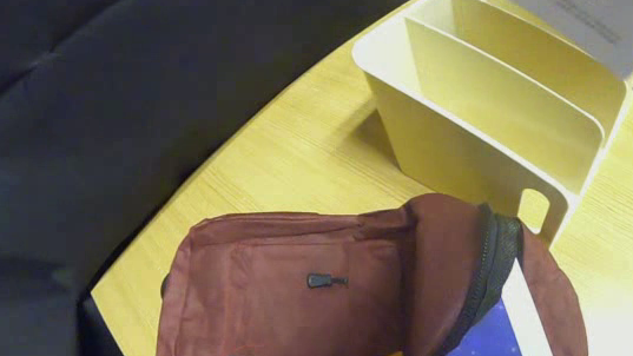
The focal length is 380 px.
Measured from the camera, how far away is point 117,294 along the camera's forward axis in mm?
510

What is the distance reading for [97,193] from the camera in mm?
438

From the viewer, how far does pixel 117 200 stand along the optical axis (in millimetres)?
474

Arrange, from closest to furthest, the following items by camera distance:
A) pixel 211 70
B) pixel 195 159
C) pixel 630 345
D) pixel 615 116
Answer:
pixel 630 345 → pixel 615 116 → pixel 211 70 → pixel 195 159

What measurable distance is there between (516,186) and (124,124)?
433 mm

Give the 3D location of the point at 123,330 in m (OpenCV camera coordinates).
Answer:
(-0.307, 0.243, 0.474)

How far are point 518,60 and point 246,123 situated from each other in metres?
0.417

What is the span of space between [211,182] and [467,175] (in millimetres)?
377

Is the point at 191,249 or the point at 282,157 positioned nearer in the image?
the point at 191,249

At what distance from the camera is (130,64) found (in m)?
0.372

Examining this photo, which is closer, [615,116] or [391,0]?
[615,116]

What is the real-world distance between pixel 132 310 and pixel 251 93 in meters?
0.406

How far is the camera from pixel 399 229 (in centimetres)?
33.5

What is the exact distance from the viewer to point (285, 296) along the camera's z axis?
32.2 cm

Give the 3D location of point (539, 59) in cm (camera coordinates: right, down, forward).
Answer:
(23.8, -15.9, 35.0)

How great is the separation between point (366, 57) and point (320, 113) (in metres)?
0.235

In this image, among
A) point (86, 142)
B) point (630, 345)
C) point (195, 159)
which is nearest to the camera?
point (630, 345)

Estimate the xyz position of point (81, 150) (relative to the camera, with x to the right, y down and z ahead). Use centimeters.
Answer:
(-28.3, -4.4, 38.7)

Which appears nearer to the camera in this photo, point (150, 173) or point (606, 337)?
point (606, 337)

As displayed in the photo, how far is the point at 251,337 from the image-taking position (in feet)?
1.007

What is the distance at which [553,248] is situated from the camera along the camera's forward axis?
33.0 centimetres

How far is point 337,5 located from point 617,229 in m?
0.540

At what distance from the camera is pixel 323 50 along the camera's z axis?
0.617 metres
